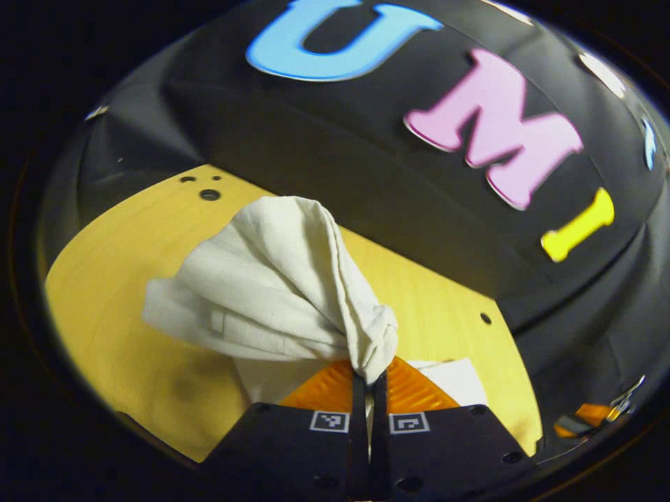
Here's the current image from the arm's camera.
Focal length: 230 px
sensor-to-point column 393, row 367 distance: 4.1 inches
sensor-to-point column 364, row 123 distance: 12.4 inches
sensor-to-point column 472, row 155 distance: 11.9 inches
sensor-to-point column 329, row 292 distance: 4.9 inches
